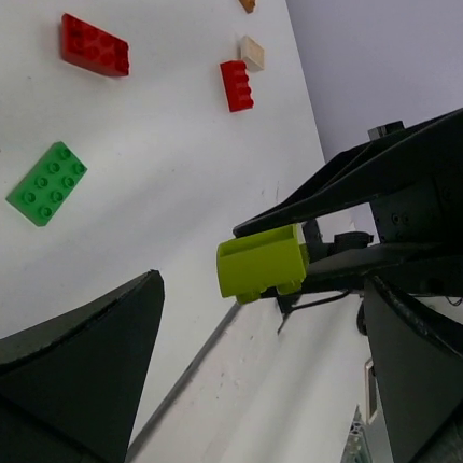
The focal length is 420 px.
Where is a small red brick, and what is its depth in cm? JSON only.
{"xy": [237, 85], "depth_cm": 55.6}
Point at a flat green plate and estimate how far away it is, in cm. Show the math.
Location: (46, 183)
Edges: (22, 215), (74, 155)
Span in the image = √((74 − 22)² + (215 − 155)²) = 79 px
True span ≈ 6.4 cm
Depth = focal length × true span / span in the image = 420 × 6.4 / 79 = 34.0 cm
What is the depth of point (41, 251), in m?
0.324
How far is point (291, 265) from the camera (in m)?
0.157
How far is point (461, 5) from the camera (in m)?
0.675
